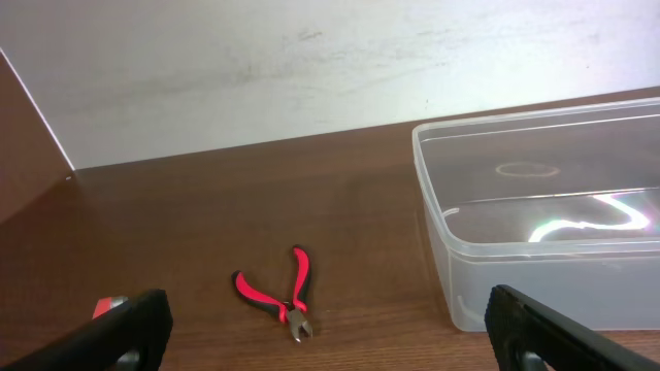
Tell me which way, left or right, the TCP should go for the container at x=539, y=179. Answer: I'd say right.
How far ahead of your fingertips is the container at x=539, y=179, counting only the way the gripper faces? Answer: About 25.9cm.
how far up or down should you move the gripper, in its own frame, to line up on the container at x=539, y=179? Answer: The gripper should go 8.1cm down.
